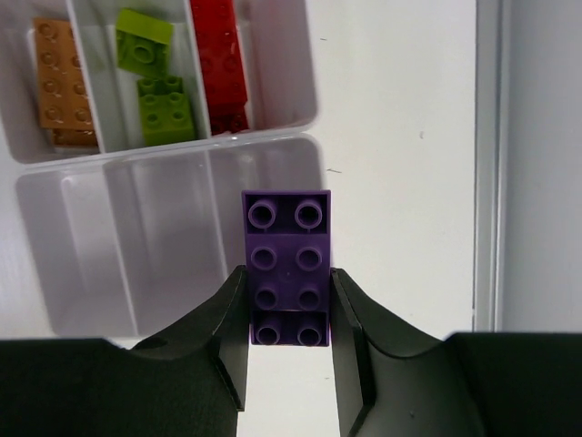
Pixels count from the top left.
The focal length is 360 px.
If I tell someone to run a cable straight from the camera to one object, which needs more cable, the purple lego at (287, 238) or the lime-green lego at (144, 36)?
the lime-green lego

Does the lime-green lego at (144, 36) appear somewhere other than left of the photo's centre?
no

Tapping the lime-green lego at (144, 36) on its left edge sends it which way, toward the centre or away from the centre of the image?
toward the centre

